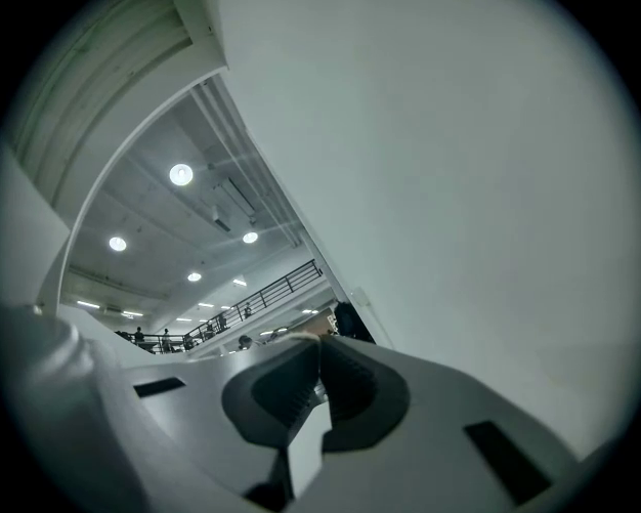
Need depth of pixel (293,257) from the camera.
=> roughly 7.39 metres
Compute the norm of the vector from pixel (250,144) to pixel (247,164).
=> roughly 0.52 metres
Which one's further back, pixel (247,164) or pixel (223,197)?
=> pixel (223,197)
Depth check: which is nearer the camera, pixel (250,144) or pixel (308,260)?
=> pixel (250,144)
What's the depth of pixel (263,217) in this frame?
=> roughly 6.01 metres
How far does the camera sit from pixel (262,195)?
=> roughly 4.36 metres
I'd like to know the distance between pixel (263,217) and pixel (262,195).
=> roughly 1.77 metres
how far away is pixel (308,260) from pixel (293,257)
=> roughly 0.81 metres
